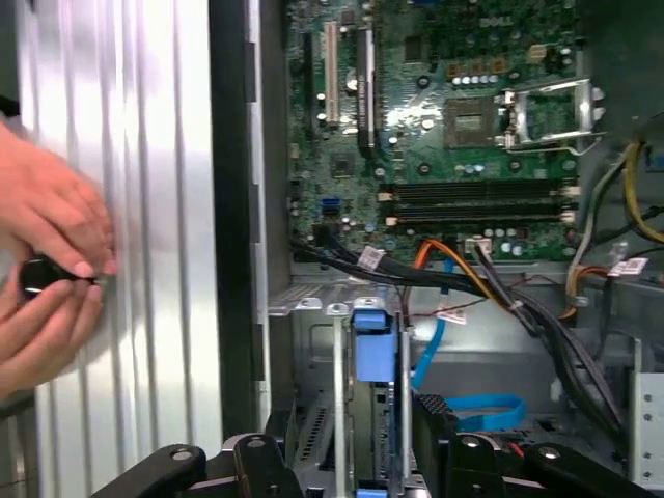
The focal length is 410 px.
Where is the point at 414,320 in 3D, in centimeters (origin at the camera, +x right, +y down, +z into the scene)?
(7.9, 6.2, 38.2)

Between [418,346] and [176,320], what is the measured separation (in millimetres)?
241

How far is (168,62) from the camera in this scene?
409 millimetres

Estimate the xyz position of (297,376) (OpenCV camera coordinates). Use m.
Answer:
(-0.031, 0.117, 0.393)

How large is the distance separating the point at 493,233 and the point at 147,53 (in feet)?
1.236

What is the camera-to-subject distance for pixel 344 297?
25.8cm

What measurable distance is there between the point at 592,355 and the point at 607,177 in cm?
14.7

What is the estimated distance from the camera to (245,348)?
22.2cm

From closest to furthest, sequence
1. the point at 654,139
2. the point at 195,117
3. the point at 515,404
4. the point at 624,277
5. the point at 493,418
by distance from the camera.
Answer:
the point at 493,418
the point at 515,404
the point at 624,277
the point at 654,139
the point at 195,117

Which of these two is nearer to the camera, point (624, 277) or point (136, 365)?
point (624, 277)

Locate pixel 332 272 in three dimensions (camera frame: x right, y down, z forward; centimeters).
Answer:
(0.3, 1.7, 38.2)

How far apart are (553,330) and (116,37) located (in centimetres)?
48.0

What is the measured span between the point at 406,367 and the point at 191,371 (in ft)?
0.867

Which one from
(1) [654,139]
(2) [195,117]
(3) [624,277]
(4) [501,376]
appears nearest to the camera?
(3) [624,277]

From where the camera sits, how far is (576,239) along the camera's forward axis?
339 mm

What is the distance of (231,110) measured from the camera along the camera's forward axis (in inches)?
8.56

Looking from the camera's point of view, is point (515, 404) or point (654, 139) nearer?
point (515, 404)

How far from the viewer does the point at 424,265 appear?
1.071 ft

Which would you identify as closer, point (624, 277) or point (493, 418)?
point (493, 418)

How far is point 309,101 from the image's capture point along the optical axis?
1.193ft

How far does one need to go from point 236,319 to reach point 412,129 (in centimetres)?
23.2

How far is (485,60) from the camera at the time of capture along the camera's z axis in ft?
1.132

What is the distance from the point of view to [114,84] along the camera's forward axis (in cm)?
41.8
